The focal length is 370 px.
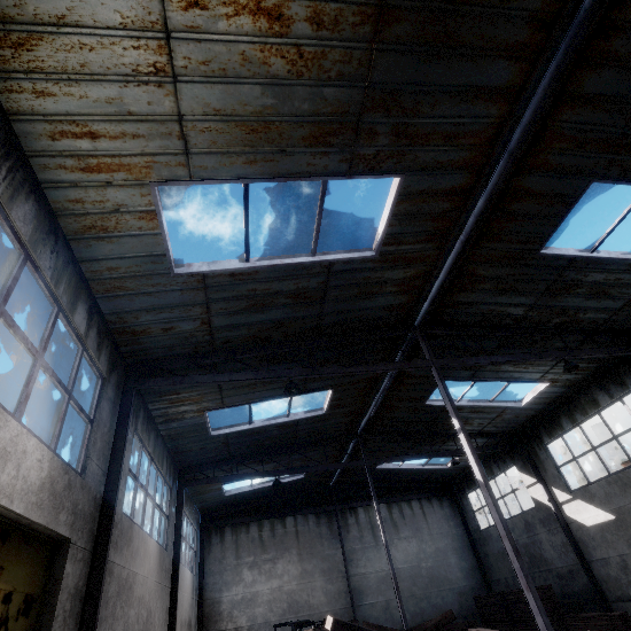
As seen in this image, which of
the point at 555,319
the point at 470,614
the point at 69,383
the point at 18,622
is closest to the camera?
the point at 18,622

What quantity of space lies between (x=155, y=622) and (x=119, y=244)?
10889 millimetres

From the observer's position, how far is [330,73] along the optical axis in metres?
5.35

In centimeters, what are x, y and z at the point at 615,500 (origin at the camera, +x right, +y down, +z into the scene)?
(1096, 681, 1361)

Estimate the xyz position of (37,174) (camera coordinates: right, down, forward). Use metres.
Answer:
(-4.04, -2.03, 5.26)

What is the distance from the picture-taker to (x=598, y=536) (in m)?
14.3

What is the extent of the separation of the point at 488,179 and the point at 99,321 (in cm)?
841

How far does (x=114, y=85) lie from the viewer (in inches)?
187

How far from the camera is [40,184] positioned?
5363 millimetres

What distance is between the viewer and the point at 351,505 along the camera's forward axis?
22.4 m

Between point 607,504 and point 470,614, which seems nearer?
point 607,504

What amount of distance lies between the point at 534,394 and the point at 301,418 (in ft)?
31.3

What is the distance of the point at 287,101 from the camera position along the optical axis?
5.46 m

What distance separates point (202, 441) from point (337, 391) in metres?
5.38

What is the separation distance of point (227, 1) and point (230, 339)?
663 cm

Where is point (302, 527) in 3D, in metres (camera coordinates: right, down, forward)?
(-0.81, 12.55, 21.40)

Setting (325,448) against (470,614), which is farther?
(470,614)

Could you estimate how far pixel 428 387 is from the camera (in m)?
14.2

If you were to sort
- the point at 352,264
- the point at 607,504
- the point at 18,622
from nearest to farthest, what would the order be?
1. the point at 18,622
2. the point at 352,264
3. the point at 607,504

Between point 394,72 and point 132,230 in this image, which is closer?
point 394,72

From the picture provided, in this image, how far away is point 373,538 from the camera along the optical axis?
70.6 feet

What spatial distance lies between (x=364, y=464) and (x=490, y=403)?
5991 millimetres

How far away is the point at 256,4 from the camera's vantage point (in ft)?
14.9
